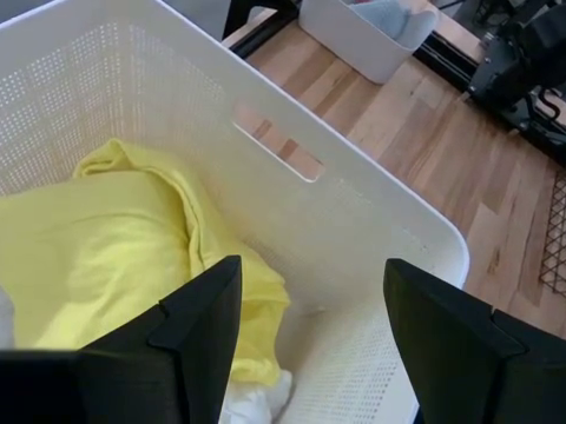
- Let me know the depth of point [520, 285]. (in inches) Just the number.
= 21.2
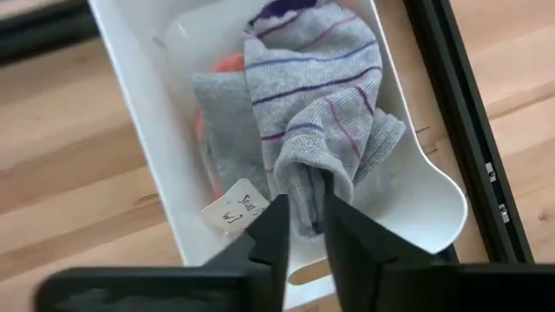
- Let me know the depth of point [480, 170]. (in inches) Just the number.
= 8.3
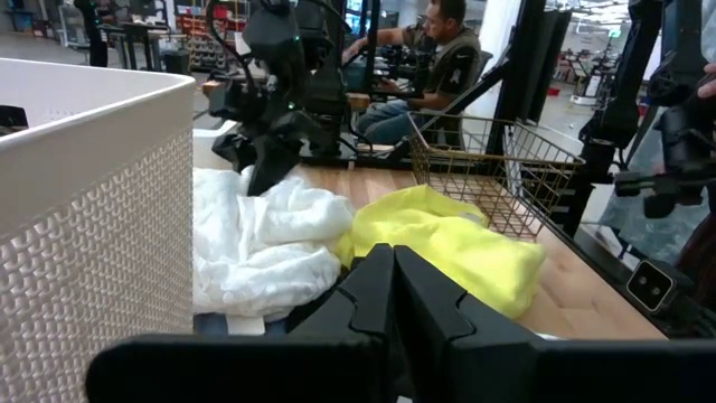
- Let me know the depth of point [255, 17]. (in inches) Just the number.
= 16.7
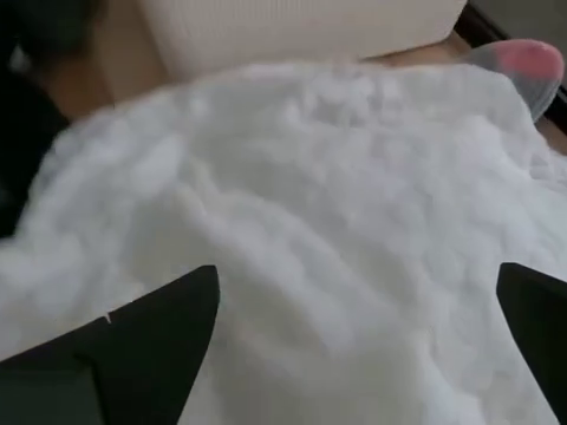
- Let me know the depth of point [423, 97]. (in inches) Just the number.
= 8.5
